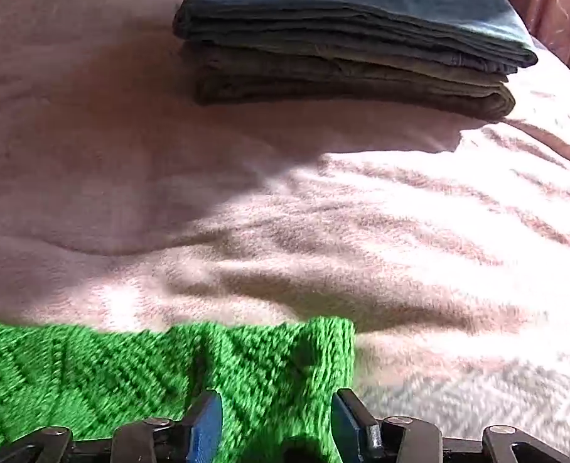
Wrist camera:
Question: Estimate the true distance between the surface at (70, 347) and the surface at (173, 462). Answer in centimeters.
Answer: 15.3 cm

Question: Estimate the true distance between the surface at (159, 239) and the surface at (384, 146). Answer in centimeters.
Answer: 17.6 cm

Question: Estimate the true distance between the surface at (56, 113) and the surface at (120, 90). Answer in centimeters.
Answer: 6.8 cm

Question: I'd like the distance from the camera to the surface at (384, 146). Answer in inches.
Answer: 13.4 in

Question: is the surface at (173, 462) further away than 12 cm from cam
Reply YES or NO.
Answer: NO

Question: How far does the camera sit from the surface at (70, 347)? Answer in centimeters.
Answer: 21.1 cm

